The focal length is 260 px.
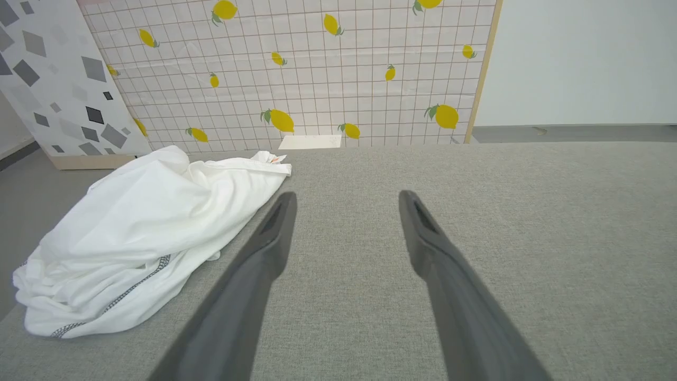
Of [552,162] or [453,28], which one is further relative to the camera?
[453,28]

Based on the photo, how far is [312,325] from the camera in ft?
0.671

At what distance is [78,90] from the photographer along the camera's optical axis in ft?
2.955

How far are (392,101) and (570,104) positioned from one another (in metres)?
0.794

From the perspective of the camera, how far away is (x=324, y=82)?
0.852 metres

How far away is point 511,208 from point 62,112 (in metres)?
1.478

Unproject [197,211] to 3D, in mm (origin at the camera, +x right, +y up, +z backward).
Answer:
(-134, -29, -242)

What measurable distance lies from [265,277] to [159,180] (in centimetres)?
20.7

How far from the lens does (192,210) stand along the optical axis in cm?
23.8

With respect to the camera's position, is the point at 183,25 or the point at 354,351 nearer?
the point at 354,351

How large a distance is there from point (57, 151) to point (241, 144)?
88.2 cm

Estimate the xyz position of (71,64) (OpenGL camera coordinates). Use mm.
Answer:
(-928, 401, -843)

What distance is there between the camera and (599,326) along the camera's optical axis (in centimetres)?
18.6

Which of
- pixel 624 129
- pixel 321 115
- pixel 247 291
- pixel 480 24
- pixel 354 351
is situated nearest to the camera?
pixel 247 291

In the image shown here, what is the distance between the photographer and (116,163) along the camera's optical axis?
109.3cm

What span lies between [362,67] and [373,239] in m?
0.696

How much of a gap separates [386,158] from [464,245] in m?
0.193

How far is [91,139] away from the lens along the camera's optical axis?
1031mm

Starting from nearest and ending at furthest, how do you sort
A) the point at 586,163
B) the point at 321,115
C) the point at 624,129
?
the point at 586,163
the point at 321,115
the point at 624,129

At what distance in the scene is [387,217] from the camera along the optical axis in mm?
292

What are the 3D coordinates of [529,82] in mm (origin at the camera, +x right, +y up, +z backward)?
(752, 385, -993)

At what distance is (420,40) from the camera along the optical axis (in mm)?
765

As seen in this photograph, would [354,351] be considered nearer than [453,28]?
Yes
